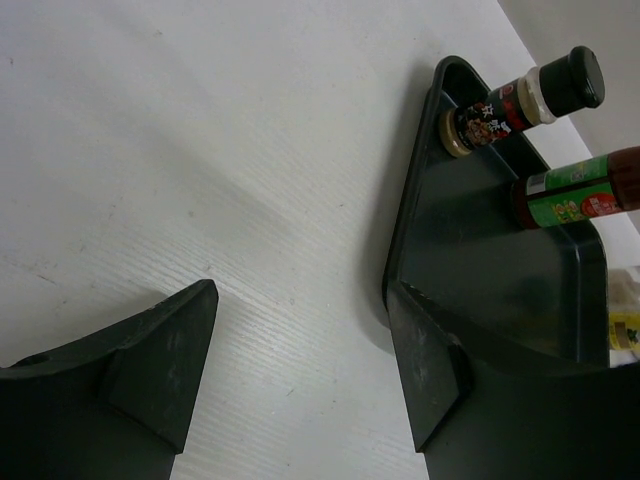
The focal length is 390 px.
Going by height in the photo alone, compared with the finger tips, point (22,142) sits higher.
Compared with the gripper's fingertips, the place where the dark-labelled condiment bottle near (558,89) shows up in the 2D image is higher.
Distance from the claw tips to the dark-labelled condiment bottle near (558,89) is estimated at 226mm.
